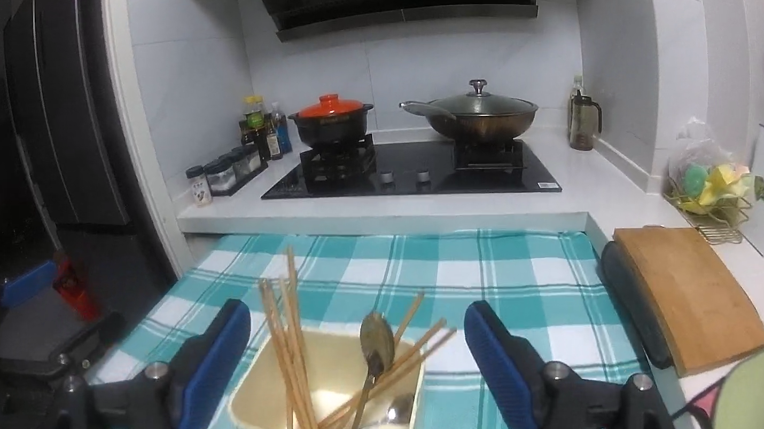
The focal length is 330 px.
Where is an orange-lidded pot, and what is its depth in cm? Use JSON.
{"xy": [332, 121], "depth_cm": 86.3}
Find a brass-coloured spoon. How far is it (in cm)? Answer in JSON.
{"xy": [376, 345], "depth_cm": 25.7}
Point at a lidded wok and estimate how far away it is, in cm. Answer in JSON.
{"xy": [479, 116], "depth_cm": 69.8}
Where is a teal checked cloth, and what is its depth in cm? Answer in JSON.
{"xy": [495, 270], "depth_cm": 53.7}
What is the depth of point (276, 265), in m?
0.657
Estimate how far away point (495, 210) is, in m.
0.622
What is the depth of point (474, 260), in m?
0.574
